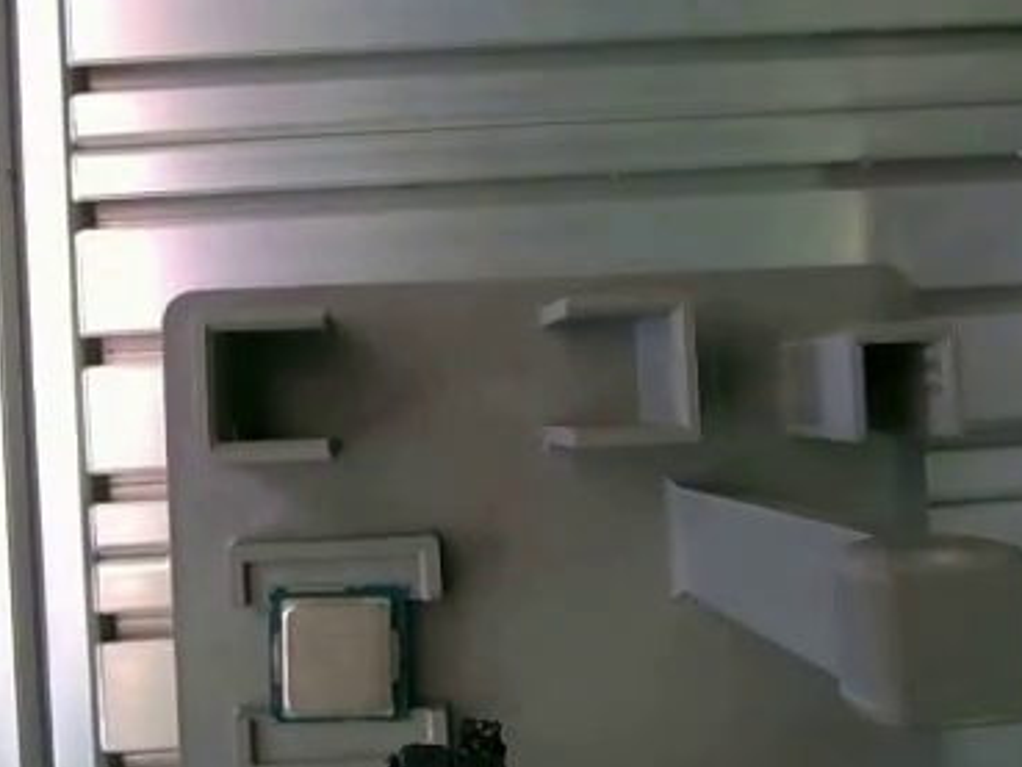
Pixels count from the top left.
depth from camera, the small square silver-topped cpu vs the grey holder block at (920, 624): farther
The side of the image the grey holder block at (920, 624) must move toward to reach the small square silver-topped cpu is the left.
